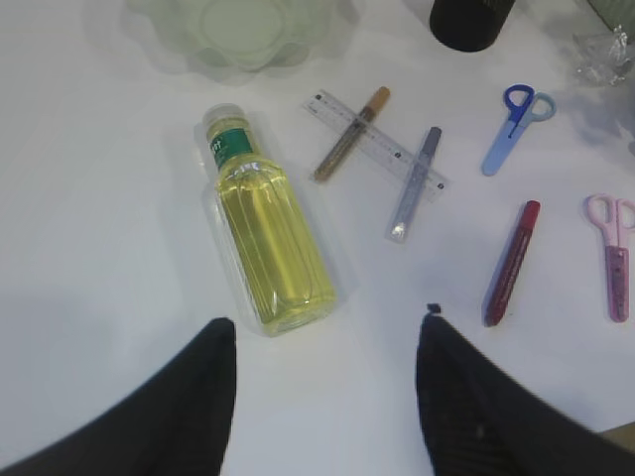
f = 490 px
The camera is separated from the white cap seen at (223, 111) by 17.0 inches.
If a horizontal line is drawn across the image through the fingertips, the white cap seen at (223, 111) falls above it.
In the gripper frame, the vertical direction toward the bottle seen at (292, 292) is down.
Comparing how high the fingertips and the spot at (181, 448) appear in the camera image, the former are higher.
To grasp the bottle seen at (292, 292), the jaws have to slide left.
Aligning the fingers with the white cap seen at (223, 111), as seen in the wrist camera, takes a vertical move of 0.4 inches up.
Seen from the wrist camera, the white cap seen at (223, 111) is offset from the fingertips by 3.5 inches to the left.
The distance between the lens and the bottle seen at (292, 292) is 13.9 inches.
